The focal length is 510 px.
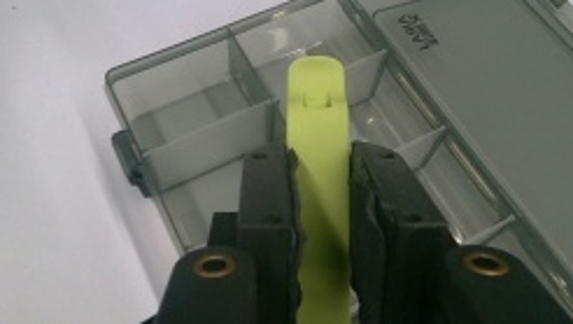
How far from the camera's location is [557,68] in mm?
294

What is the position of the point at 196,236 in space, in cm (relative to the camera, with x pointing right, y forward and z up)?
(-4.4, 24.5, -3.6)

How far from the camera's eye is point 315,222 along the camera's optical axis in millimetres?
93

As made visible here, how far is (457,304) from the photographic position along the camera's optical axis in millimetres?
66

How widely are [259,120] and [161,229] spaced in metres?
0.072

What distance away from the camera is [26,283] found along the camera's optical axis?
23.0 centimetres

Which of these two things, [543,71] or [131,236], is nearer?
[131,236]

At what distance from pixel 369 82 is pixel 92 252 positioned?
162 millimetres

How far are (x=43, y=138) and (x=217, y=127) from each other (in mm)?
104

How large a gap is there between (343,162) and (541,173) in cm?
20.7

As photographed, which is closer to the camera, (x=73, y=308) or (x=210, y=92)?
(x=73, y=308)

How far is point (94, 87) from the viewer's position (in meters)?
0.278

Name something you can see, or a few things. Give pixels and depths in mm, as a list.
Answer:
- yellow-green clip [320, 210]: 93 mm

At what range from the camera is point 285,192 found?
0.267 feet

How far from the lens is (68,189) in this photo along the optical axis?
0.251m

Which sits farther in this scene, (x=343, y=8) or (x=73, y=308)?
(x=343, y=8)

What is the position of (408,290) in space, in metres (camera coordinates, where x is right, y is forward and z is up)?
(0.018, 0.076, -0.019)

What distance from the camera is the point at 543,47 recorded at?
30.0 cm
